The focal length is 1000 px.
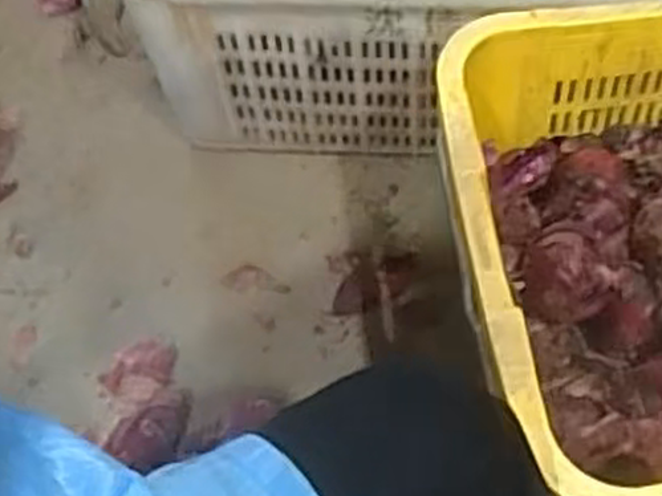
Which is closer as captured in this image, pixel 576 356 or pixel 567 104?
pixel 576 356

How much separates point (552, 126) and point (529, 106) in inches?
1.62

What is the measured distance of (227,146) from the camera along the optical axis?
1.149 metres

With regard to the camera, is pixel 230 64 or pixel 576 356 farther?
pixel 230 64

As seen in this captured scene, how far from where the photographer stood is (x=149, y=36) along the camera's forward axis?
0.992m

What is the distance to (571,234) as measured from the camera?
2.608 feet

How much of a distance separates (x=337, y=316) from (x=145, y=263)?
21.9cm

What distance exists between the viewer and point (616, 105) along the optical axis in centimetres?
90.6

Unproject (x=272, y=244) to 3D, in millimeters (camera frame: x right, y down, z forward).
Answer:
(-60, -5, 1096)

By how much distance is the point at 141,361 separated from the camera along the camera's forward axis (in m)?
1.027

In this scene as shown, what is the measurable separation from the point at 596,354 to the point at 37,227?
626 millimetres

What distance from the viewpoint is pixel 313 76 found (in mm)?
995

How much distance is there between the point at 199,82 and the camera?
3.418 ft

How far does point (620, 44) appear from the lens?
0.839m

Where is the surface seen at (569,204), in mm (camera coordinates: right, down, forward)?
(201, -36, 819)

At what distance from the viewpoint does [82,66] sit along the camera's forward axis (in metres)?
1.226

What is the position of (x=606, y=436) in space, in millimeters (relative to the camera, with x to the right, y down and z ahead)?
(217, 148, 767)

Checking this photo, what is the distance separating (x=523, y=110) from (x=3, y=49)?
0.657m

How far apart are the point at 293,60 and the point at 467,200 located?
0.308m

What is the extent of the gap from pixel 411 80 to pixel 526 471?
50.4 centimetres
